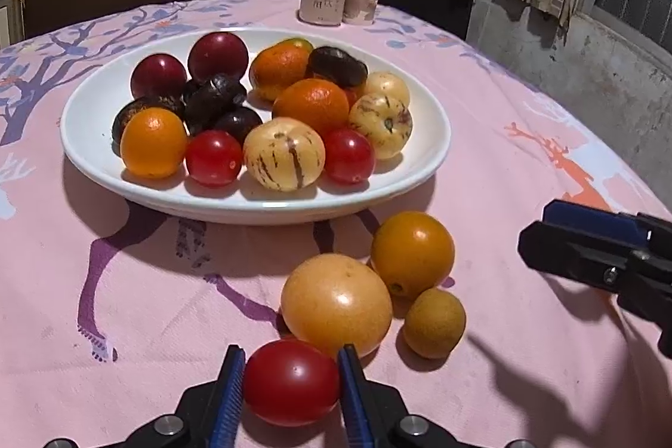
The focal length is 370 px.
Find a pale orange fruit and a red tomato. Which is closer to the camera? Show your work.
Pale orange fruit: pixel (335, 304), depth ≈ 12.8 cm
Red tomato: pixel (292, 382), depth ≈ 10.6 cm
Comparison: 10.6 < 12.8
Closer to the camera: red tomato
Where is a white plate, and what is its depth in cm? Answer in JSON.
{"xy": [98, 124], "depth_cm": 20.6}
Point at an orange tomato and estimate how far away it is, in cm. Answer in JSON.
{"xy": [413, 252], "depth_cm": 14.4}
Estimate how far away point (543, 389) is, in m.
0.134
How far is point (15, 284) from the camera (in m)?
0.143
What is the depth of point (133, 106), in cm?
19.6
